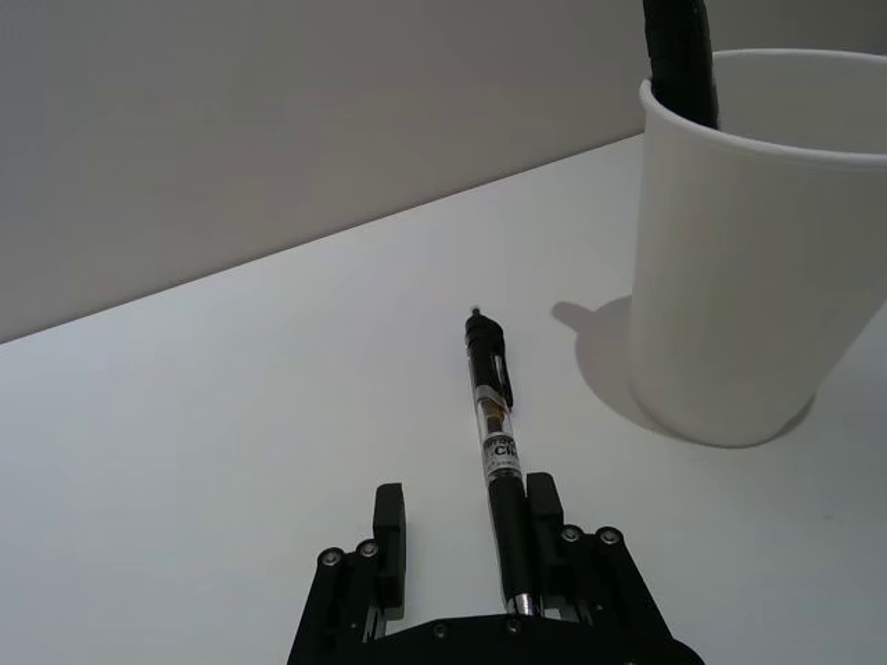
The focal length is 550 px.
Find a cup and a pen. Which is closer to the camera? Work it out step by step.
Cup: pixel (762, 252), depth ≈ 13.9 cm
Pen: pixel (485, 338), depth ≈ 23.5 cm
Compare the depths: 13.9 < 23.5
Closer to the camera: cup
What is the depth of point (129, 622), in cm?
16.6
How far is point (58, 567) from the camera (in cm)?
17.8
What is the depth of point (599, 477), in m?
0.20
